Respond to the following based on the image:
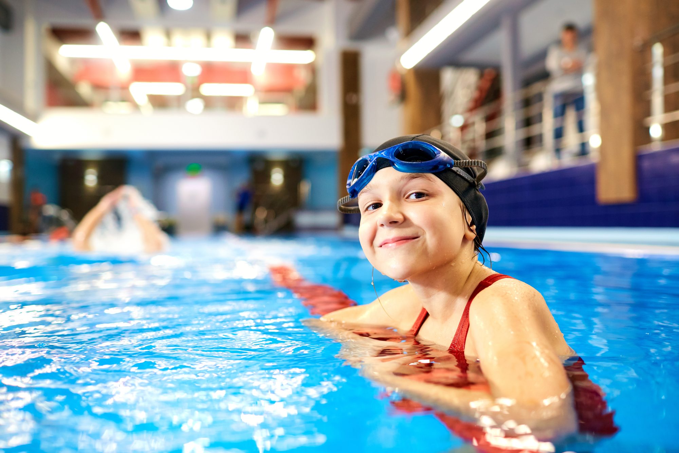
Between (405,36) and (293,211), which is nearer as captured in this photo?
(405,36)

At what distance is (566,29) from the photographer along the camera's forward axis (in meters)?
6.80

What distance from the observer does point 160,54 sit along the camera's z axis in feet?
54.1

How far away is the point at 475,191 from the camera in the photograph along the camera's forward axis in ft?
4.55

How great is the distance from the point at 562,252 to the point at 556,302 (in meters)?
3.06

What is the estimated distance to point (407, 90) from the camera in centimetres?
1214

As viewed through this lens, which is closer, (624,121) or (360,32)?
(624,121)

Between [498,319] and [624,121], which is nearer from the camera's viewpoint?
[498,319]

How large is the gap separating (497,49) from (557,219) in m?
5.45

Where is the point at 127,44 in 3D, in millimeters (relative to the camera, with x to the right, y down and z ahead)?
(-6635, -5685, 16188)

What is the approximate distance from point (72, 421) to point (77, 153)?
1884 cm

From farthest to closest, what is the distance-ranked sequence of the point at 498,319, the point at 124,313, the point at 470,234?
the point at 124,313 → the point at 470,234 → the point at 498,319

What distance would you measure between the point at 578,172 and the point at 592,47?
5.32m

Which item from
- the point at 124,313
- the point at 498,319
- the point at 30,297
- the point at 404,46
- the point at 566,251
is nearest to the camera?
the point at 498,319

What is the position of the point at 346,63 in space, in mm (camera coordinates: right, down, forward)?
(226, -5291, 16828)

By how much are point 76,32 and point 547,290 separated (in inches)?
681

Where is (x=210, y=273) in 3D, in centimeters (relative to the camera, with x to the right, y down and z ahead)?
(-122, 44, 489)

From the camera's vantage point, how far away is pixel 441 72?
12.2 metres

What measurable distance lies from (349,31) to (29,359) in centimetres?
1620

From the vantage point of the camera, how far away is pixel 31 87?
15.7 meters

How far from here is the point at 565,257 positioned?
16.9 ft

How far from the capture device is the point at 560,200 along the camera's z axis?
7.44m

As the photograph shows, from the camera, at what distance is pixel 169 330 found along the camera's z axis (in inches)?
85.8
